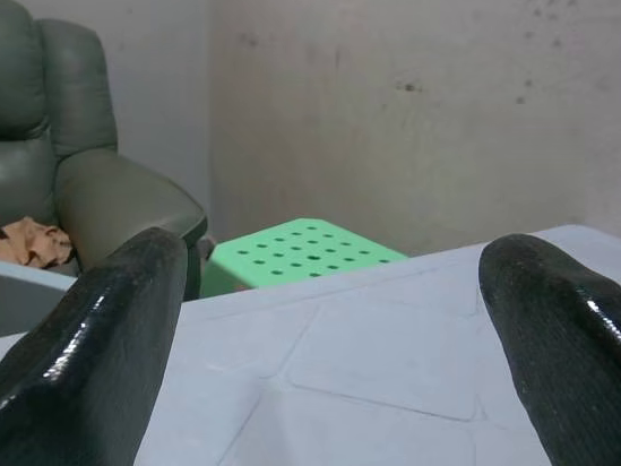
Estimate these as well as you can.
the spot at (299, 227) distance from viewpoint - 82.7 centimetres
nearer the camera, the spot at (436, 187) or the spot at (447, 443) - The spot at (447, 443)
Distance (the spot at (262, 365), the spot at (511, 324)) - 21.0 centimetres
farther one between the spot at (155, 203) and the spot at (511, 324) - The spot at (155, 203)
